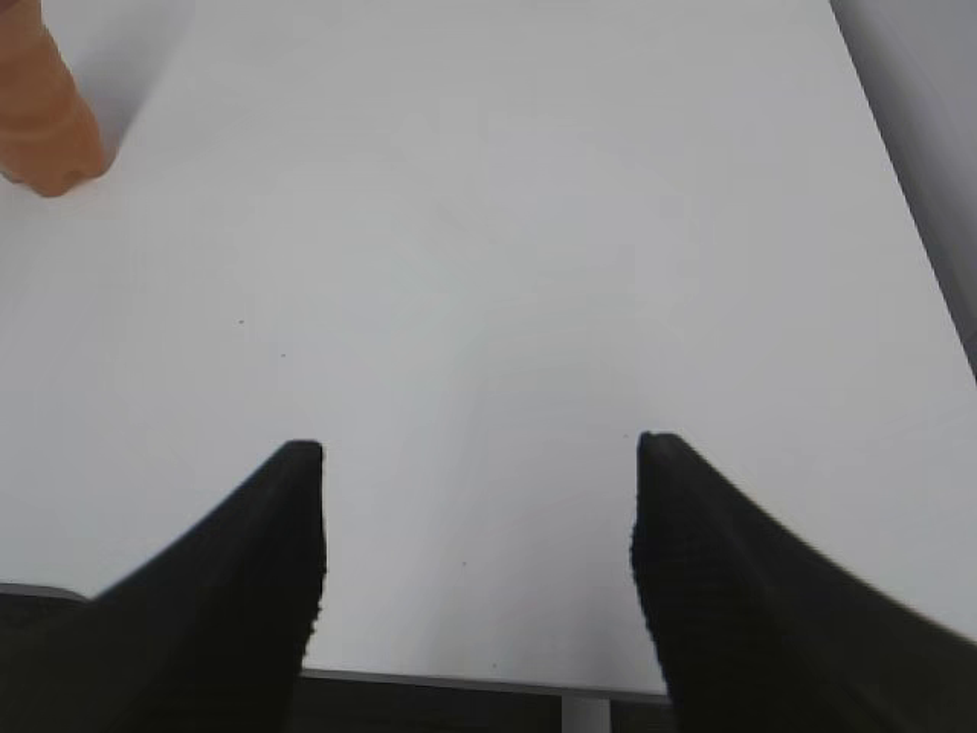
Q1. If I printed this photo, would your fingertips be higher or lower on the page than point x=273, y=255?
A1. lower

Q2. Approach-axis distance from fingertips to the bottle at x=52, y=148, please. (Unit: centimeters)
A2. 34.0

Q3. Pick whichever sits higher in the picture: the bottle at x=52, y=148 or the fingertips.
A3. the bottle at x=52, y=148

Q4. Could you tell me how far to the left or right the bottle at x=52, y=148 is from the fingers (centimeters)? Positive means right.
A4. -23.8

